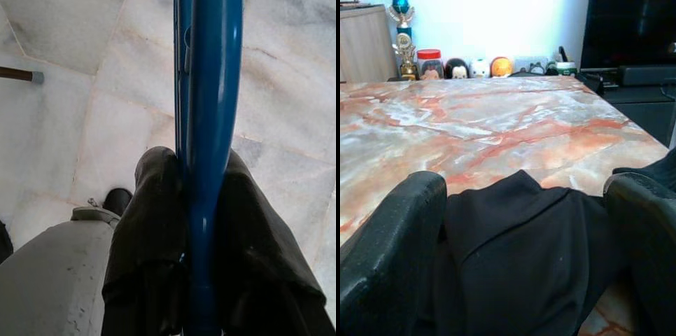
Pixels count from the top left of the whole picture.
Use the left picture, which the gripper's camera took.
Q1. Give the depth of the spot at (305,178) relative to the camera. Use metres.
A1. 0.65 m

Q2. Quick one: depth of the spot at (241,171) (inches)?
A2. 3 in

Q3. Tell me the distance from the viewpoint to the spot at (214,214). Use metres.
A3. 0.07 m

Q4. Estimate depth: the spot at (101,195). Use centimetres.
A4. 60 cm

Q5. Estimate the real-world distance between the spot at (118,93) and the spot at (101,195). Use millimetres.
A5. 224 mm

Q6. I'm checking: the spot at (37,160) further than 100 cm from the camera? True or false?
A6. false

